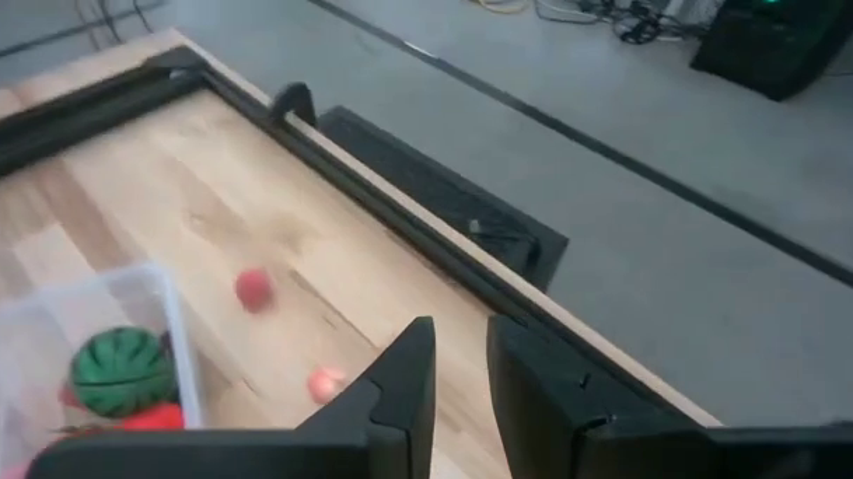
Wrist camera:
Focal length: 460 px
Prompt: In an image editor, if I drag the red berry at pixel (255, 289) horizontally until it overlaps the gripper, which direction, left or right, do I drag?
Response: right

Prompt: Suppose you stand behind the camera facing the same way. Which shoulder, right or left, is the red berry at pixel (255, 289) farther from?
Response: right

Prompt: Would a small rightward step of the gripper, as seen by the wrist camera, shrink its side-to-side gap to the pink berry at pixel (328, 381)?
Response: no

